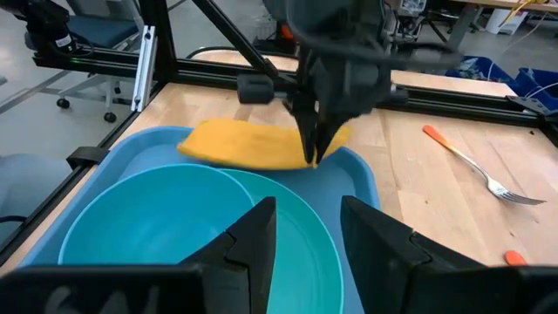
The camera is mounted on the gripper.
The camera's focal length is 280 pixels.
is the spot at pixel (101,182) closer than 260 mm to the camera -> No.
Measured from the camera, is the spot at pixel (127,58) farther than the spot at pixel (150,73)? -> Yes.
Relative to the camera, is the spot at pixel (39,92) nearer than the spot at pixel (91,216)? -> No.
